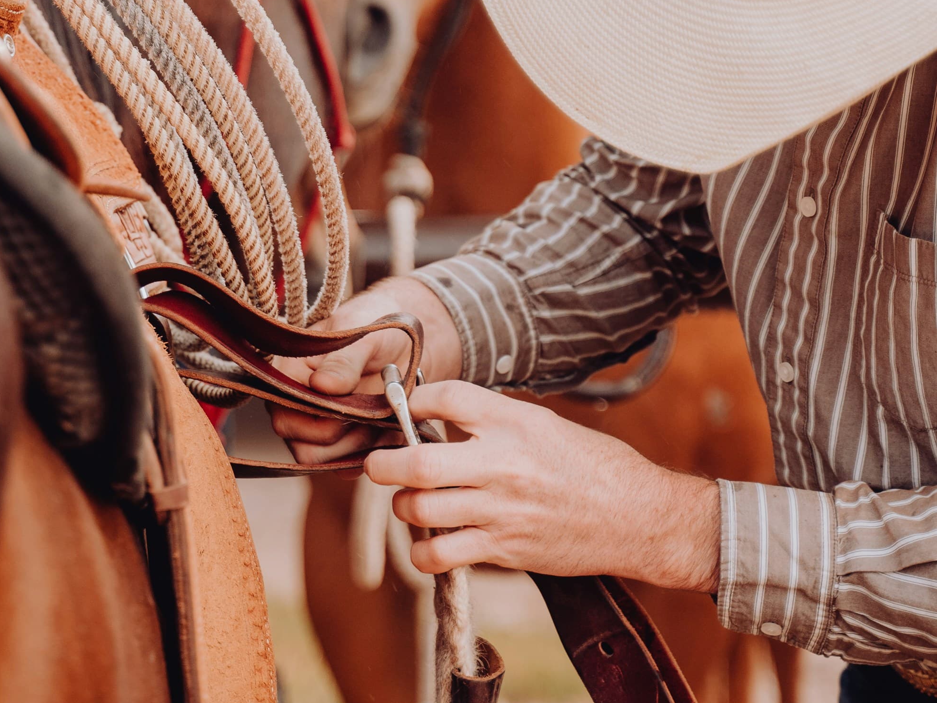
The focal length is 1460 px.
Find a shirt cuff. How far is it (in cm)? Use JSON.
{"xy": [778, 561], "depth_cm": 84.3}
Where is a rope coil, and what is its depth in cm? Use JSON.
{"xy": [149, 30], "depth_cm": 90.9}
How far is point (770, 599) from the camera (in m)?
0.843
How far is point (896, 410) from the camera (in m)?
0.880
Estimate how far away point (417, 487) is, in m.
0.812
